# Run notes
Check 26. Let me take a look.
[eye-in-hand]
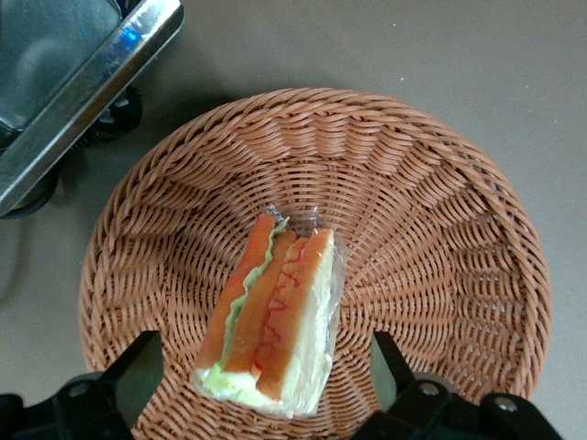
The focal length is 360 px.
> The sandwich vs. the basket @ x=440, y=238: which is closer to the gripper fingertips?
The sandwich.
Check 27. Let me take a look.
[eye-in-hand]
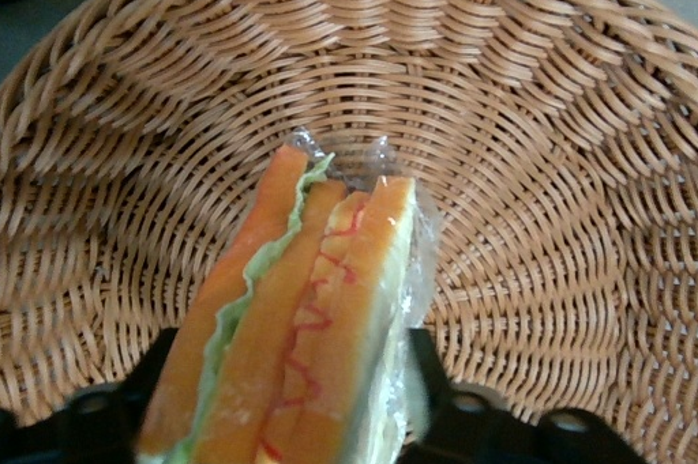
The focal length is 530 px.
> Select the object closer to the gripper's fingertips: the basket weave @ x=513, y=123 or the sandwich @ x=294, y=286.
The sandwich.
